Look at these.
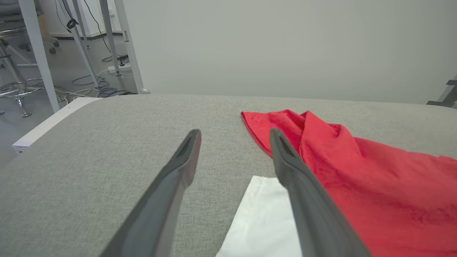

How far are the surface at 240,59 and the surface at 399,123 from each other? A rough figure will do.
18 inches.
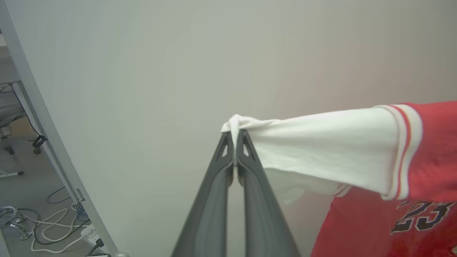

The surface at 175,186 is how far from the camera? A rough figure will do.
13 inches.
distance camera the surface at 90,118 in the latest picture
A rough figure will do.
12 inches.
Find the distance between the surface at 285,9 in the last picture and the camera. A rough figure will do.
9 inches.
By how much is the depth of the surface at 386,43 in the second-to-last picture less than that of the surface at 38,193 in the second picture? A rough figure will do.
21 inches.
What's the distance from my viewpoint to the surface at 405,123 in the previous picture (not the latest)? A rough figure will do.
14 inches.
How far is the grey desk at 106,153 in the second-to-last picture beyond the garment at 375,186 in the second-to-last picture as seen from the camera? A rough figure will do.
2 inches.
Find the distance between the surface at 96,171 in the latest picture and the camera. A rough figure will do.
13 inches.
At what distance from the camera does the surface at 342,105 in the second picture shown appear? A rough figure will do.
11 inches.
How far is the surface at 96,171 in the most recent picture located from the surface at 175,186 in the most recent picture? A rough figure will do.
6 inches.
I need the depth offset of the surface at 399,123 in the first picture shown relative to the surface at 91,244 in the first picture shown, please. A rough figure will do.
8 inches.
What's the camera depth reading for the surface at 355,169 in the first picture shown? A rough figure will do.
8 inches.
